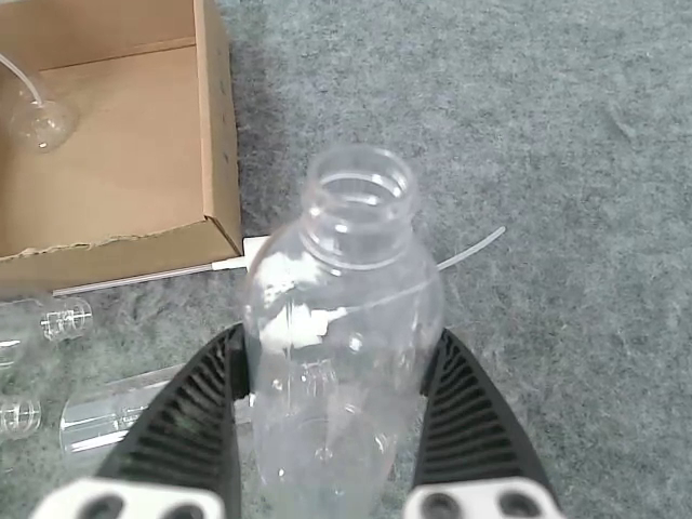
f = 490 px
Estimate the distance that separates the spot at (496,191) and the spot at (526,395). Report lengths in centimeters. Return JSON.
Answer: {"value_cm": 10.8}
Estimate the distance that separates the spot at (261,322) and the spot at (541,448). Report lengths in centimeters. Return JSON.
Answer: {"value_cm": 15.4}
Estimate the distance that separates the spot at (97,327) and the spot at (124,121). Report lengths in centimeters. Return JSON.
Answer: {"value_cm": 13.0}
